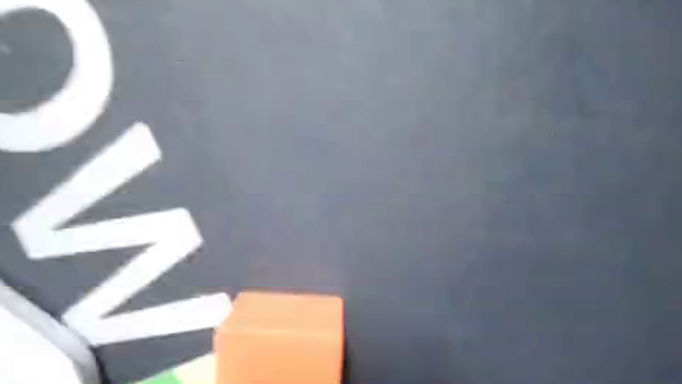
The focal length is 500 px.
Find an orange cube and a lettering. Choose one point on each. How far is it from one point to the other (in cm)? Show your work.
Orange cube: at (277, 373), depth ≈ 10.0 cm
Lettering: at (71, 182), depth ≈ 11.7 cm
Difference in the image plane ≈ 6.3 cm
Depth difference = 11.7 − 10.0 = 1.7 cm
Total distance = √(difference in the image plane² + depth difference²) = √(6.3² + 1.7²) = 6.5 cm
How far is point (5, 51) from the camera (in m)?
0.11
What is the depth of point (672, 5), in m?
0.11
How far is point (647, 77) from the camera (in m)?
0.11
